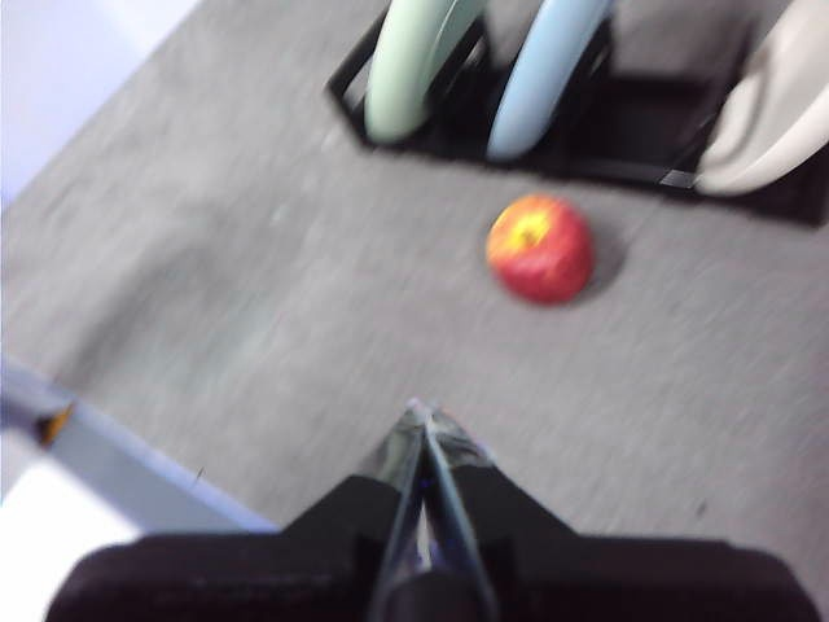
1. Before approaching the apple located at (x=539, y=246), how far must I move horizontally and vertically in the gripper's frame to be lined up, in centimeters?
7.5 centimeters right / 2.6 centimeters down.
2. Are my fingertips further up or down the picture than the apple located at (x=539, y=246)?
Down.
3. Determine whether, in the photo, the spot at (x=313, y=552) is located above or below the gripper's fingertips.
Below.
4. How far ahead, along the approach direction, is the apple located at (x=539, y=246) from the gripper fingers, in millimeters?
~249 millimeters.
